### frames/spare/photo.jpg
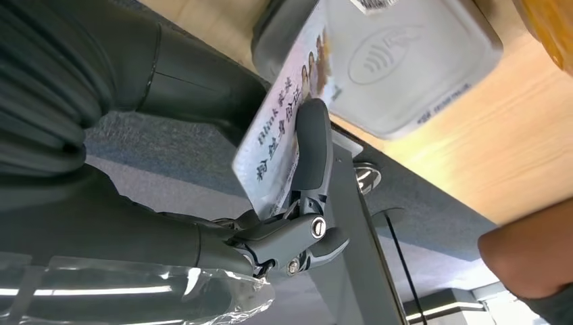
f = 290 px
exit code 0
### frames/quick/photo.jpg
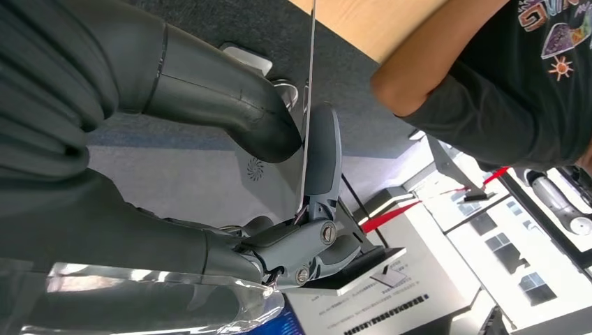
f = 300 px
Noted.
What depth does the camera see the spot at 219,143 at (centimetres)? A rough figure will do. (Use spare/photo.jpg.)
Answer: It's roughly 117 centimetres from the lens.
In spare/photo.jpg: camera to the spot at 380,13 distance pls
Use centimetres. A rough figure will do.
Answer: It's roughly 14 centimetres from the lens.
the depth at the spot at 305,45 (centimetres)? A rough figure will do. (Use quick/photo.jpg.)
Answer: 140 centimetres from the camera.
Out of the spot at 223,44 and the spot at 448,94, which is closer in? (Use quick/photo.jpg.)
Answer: Going with the spot at 448,94.
